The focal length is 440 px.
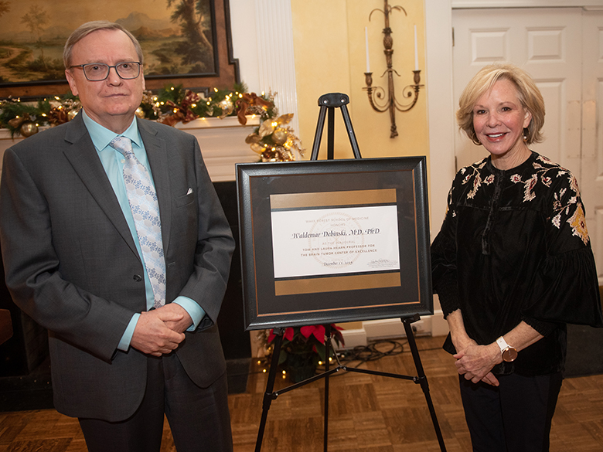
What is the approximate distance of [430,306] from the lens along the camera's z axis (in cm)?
143

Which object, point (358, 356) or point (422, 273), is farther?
point (358, 356)

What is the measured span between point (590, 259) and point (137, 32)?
2783 millimetres

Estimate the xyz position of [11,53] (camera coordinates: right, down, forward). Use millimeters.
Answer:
(-1842, -1094, 2777)

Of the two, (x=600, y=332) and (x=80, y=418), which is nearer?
(x=80, y=418)

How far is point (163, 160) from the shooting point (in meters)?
1.31

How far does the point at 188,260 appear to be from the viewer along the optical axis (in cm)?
133

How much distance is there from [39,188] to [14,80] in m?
2.16

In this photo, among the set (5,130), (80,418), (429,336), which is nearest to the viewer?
(80,418)

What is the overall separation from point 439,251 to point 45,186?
1.25 meters

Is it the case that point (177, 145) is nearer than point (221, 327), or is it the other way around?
point (177, 145)

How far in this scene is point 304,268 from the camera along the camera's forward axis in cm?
138

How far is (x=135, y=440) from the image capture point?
50.0 inches

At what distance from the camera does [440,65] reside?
9.71ft

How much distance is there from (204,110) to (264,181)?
151cm

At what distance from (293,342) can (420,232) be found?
1.52 metres

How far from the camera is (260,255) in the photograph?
1.36 meters

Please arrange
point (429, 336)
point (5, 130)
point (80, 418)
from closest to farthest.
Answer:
point (80, 418) → point (5, 130) → point (429, 336)

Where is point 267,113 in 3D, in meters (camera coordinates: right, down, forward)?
(-0.21, -0.71, 2.76)

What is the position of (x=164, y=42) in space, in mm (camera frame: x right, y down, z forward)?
(-883, -1180, 2814)

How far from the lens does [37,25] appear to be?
2.76 meters

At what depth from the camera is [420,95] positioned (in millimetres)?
2991

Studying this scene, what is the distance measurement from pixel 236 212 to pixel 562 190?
6.93 feet
